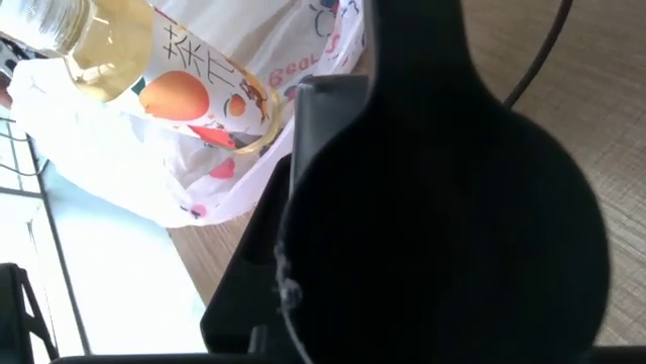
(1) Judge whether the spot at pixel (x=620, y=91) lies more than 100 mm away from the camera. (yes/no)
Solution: Yes.
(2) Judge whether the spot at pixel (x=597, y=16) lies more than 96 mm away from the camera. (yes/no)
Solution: Yes.
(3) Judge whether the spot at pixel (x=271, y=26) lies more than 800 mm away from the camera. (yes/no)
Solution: No.
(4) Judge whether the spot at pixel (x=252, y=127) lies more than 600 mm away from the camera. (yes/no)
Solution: No.
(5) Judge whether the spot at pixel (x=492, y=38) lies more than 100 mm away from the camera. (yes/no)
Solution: Yes.
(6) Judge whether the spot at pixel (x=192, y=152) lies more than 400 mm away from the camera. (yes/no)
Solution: No.
